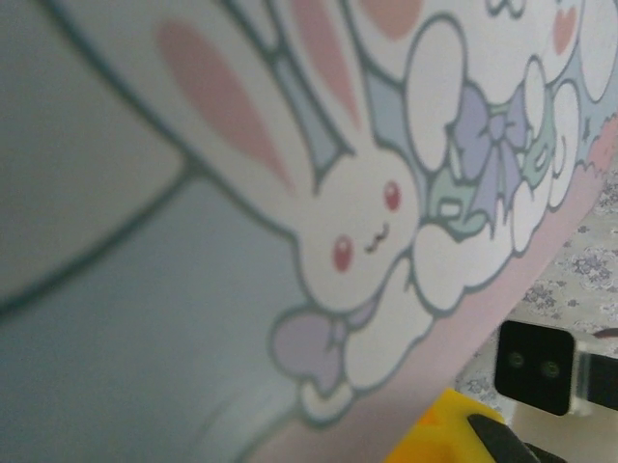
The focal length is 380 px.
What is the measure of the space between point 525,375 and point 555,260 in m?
0.49

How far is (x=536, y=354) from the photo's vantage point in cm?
19.2

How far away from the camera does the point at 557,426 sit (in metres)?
0.18

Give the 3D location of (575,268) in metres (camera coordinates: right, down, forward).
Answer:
(0.408, 0.057, 0.583)

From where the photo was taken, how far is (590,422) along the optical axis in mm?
175

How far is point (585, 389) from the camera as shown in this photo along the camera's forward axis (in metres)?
0.18

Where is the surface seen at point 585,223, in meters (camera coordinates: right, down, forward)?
(0.420, -0.014, 0.578)

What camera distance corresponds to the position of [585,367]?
0.18 m

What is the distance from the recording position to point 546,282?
603 millimetres

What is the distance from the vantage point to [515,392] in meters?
0.20

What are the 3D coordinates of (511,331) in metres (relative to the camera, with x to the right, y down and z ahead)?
(0.106, 0.053, 0.202)

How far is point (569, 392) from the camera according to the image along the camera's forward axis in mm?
178

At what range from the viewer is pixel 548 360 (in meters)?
0.19
